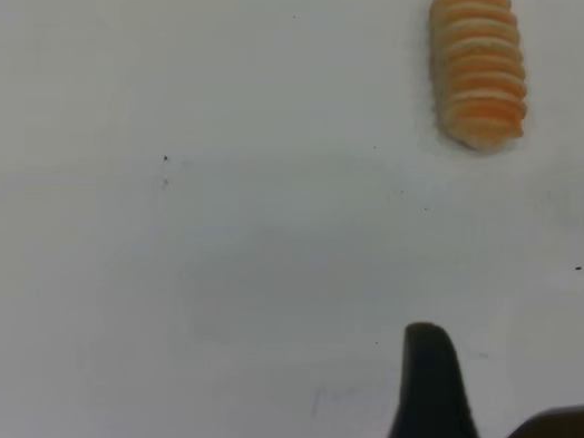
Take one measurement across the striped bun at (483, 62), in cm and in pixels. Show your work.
Physical size: about 6.6 cm
Endpoints: (431, 69), (522, 58)
Size in the image = sqrt((522 - 431)^2 + (69 - 58)^2) = 92 px
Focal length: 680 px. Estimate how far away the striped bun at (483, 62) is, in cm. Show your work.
Distance = focal length * physical size / size in the image = 680 * 6.6 / 92 = 48.8 cm
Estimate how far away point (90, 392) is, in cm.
42.5
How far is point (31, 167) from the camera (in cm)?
49.8
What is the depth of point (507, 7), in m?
0.53
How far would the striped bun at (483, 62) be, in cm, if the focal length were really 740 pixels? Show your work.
Distance = focal length * physical size / size in the image = 740 * 6.6 / 92 = 53.1 cm
